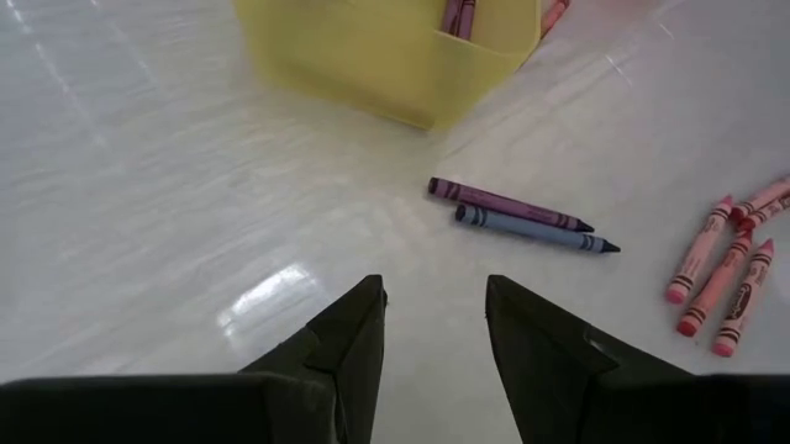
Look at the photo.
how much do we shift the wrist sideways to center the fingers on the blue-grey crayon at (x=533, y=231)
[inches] Should be 2.3 in to the right.
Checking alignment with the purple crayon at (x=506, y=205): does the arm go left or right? The purple crayon at (x=506, y=205)? right.
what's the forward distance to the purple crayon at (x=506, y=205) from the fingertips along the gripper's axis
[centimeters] Around 9.5 cm to go.
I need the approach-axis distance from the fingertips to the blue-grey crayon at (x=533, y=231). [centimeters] 9.1 cm more.
